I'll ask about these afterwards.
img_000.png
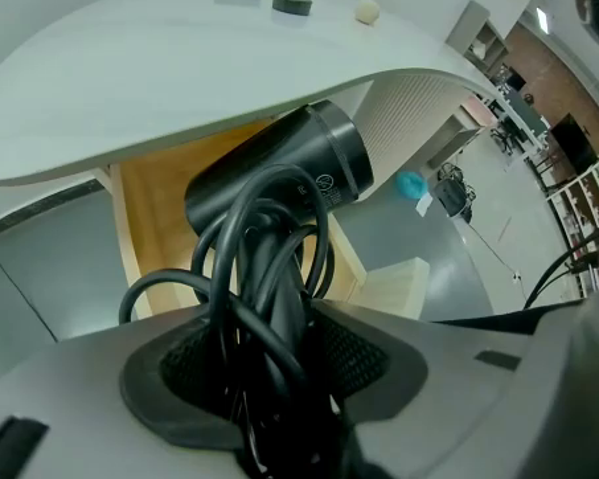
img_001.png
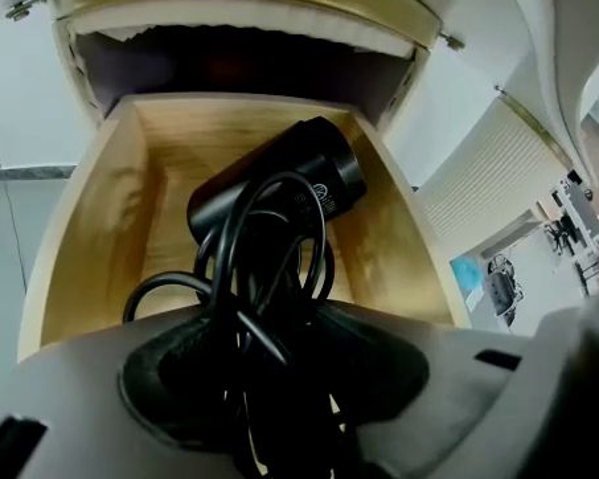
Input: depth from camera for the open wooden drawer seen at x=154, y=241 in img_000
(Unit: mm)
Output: 216
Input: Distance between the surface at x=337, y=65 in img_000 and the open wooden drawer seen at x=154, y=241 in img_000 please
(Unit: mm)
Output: 275
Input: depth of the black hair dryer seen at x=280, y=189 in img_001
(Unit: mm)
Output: 111
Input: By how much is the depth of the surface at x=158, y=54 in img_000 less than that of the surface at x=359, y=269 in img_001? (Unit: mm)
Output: 91
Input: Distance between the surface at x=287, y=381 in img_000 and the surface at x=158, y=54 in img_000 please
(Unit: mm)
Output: 205
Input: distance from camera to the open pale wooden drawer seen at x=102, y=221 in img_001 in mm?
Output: 91
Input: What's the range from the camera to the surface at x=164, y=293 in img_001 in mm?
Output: 142
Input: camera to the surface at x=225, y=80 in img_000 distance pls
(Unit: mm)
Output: 85
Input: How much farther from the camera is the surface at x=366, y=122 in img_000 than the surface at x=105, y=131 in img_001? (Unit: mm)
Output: 516
